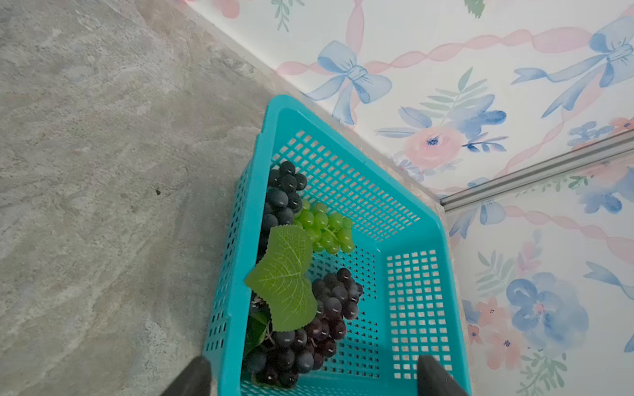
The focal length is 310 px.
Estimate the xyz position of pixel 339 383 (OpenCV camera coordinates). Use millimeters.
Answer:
(26, 201, 362)

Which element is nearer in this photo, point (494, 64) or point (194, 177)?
point (194, 177)

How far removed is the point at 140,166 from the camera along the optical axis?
0.922ft

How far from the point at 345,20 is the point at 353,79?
99mm

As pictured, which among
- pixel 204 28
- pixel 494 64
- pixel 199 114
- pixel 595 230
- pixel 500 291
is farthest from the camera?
pixel 500 291

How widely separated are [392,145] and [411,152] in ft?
0.17

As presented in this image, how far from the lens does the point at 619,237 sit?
23.77 inches

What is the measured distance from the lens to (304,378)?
1.093 ft

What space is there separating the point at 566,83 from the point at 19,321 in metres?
0.74

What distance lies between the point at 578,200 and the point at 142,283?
32.26 inches

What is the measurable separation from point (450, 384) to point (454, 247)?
32.25 inches

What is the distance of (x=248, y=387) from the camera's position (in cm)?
25.8

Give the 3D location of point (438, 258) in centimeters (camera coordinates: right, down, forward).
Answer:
(18.1, 8.4, 46.4)

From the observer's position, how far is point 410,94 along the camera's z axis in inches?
21.27

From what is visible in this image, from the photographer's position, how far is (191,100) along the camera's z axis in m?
0.34

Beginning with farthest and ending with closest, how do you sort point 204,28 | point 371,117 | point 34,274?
point 371,117 → point 204,28 → point 34,274

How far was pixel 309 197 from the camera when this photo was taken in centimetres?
40.4

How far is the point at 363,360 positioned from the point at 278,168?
264 mm

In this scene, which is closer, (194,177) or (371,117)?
(194,177)

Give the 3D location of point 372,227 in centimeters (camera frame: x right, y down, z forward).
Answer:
(8.3, 4.2, 47.2)

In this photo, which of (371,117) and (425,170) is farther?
(425,170)

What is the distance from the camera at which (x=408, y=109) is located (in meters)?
0.57

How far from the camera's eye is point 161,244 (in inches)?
10.83
